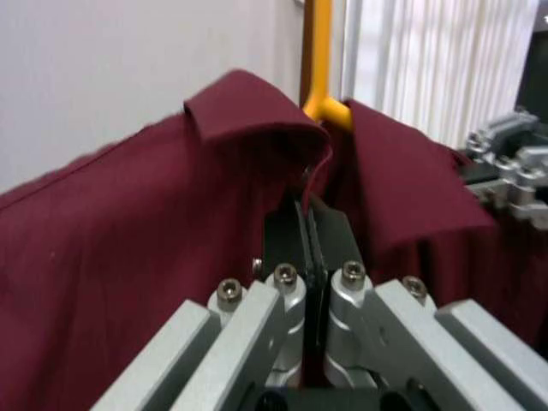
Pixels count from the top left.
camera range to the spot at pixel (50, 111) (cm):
44.1
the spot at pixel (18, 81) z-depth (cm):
41.2
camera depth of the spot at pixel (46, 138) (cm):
44.0
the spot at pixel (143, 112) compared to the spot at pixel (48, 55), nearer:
spot at pixel (48, 55)
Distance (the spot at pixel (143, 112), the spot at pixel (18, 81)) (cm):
18.1
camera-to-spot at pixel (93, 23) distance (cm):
47.1
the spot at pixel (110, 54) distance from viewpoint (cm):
49.4
